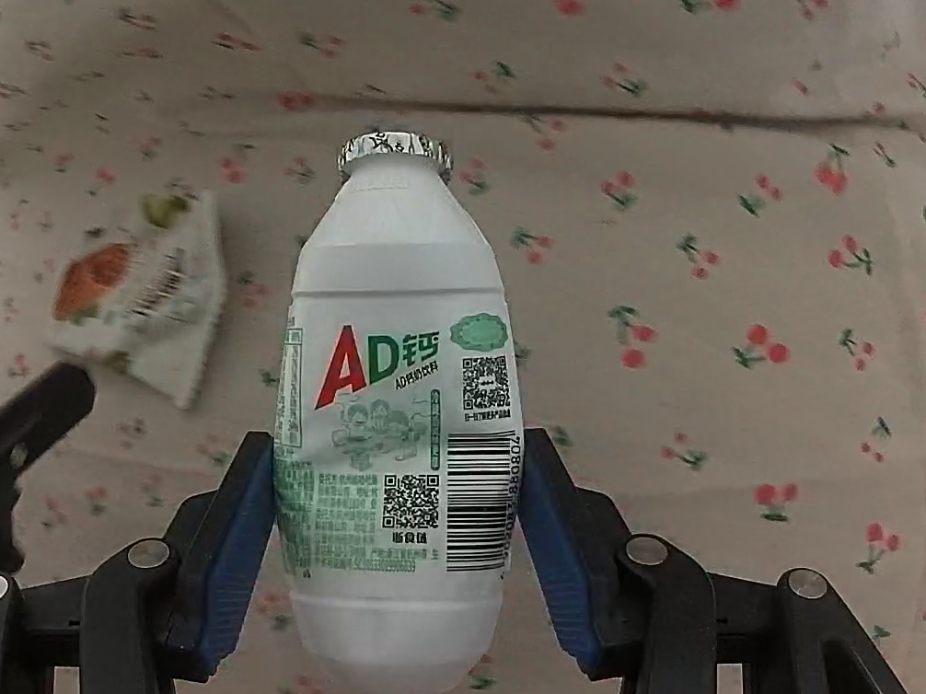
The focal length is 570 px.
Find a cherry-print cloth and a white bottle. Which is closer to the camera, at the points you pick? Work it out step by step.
Cherry-print cloth: pixel (749, 28), depth ≈ 12.9 cm
White bottle: pixel (396, 402), depth ≈ 9.6 cm
Depths: 9.6 < 12.9
Closer: white bottle
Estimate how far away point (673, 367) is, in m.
0.150
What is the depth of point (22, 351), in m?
0.230
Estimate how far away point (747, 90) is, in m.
0.145
